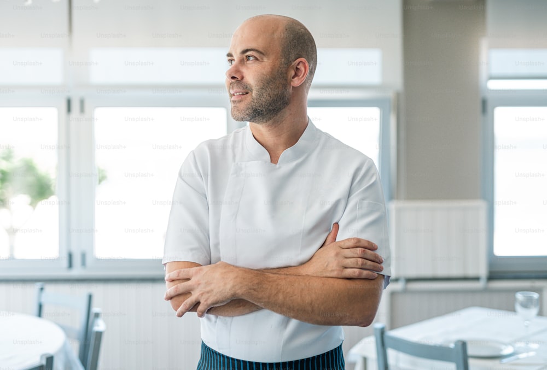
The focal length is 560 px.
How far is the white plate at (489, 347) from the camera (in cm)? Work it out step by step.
Edge pixels: (466, 348), (514, 349)
Real size: about 17.6 cm
Apparent size = sqrt((514 - 466)^2 + (349 - 348)^2) = 48 px
Distance = focal length * real size / apparent size = 560 * 17.6 / 48 = 205.3 cm
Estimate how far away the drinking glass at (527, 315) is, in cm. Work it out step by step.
Edge pixels: (527, 291), (527, 351)
Real size: about 23.8 cm
Apparent size = 351 - 291 = 60 px
Distance = focal length * real size / apparent size = 560 * 23.8 / 60 = 222.1 cm
